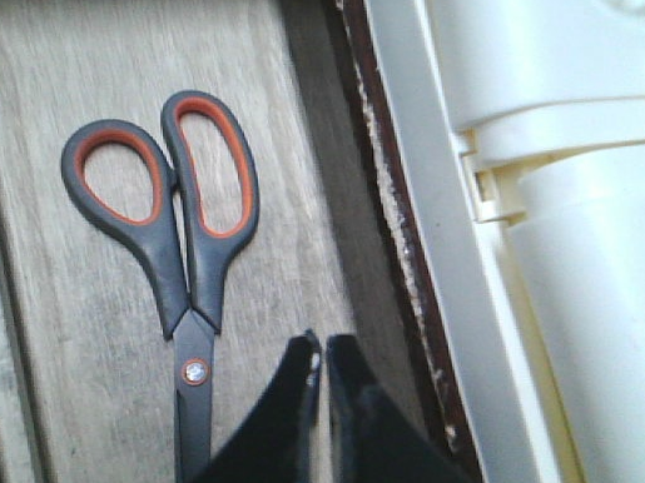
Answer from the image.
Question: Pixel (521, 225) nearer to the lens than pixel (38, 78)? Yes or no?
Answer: Yes

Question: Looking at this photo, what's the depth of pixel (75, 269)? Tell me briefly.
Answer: 24.4 cm.

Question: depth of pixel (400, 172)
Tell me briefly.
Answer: Around 20.7 cm.

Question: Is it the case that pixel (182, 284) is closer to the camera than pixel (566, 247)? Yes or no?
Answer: No

